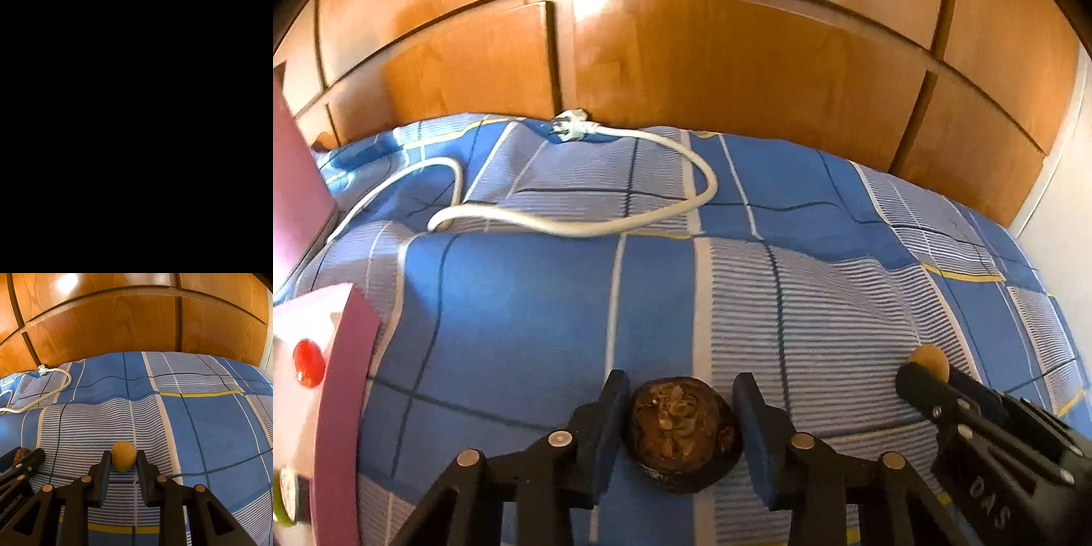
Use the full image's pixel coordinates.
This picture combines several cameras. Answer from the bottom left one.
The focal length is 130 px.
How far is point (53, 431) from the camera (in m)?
0.155
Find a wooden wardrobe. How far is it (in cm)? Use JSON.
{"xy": [126, 327], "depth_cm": 23.7}
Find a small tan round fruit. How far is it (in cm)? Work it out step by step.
Position in the image: (123, 459)
Edges: (123, 440), (123, 472)
Size in pixels = 472 - 440 = 32 px
True size ≈ 2.9 cm
Depth = focal length × true size / size in pixels = 130 × 2.9 / 32 = 11.8 cm
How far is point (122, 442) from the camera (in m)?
0.117
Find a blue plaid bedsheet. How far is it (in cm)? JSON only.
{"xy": [221, 424], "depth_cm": 12.6}
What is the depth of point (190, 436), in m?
0.124
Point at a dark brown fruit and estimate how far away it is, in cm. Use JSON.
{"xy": [21, 454], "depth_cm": 11.9}
